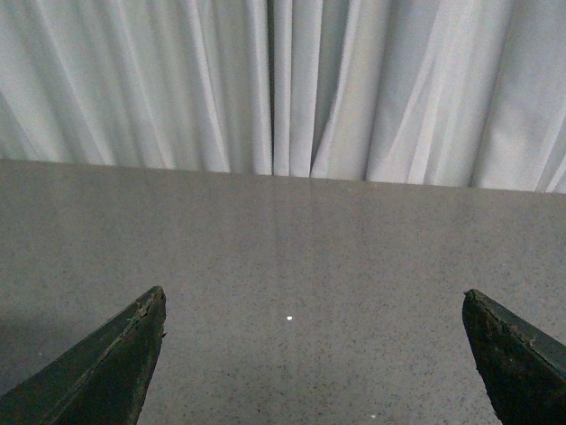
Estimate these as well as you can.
The distance between the lens and the spot at pixel 144,40 is 628 mm.
The scene depth at the spot at pixel 462,77 is 552 mm.
Measured from the camera, the spot at pixel 137,19 is 608 mm away.
Of the two, the spot at pixel 272,242 and the spot at pixel 211,406, the one nearest the camera is the spot at pixel 211,406.
Between the spot at pixel 539,272 and the spot at pixel 292,161, the one that lies farther from the camera is the spot at pixel 292,161.
The distance from the spot at pixel 137,19 to the spot at pixel 539,272 is 714 mm.
